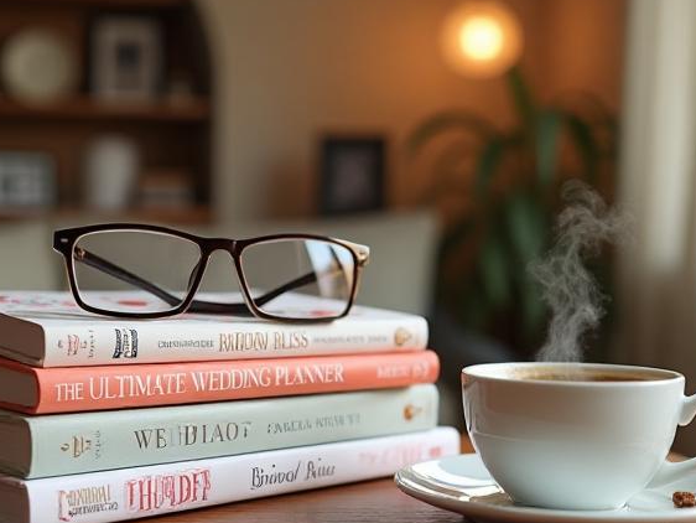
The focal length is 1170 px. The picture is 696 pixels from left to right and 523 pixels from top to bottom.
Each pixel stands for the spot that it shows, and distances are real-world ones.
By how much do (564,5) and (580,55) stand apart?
0.74ft

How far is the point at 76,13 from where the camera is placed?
4.12 metres

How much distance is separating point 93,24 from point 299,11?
0.73 metres

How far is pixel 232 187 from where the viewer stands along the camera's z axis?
3900mm

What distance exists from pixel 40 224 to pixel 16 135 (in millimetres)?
1500

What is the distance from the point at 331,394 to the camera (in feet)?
2.97

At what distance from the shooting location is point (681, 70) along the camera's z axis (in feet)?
9.51

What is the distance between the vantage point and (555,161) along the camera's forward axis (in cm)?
337

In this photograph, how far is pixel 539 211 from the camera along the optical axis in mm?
3173

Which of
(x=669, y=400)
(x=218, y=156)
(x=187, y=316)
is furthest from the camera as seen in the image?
(x=218, y=156)

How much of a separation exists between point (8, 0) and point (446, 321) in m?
2.12

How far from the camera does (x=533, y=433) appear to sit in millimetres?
727

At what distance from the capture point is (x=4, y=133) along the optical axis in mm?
4064

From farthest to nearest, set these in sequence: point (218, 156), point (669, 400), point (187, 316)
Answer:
point (218, 156) → point (187, 316) → point (669, 400)

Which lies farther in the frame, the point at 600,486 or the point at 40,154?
the point at 40,154

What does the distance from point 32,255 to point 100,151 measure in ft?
4.63

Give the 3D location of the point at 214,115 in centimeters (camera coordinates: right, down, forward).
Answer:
(-45, -49, 393)

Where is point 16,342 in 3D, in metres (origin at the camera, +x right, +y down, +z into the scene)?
(-0.21, 0.05, 0.75)

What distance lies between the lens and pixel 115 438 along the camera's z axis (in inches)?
30.0

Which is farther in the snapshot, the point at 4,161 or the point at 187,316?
the point at 4,161

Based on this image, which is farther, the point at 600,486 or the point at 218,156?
the point at 218,156

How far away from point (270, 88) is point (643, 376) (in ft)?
10.7

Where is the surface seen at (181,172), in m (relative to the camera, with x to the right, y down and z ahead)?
(-0.60, -0.32, 4.18)
